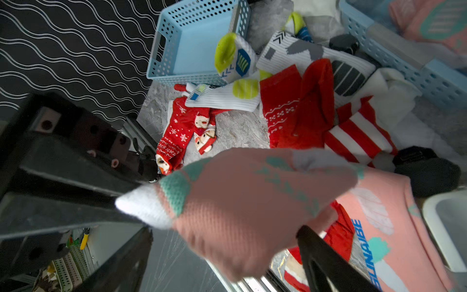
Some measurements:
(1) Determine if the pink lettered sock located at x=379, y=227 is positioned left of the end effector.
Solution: No
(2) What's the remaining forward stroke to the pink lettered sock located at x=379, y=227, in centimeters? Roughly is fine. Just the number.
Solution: 8
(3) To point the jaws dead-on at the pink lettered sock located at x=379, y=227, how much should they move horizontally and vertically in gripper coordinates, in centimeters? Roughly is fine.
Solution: right: 19, down: 10
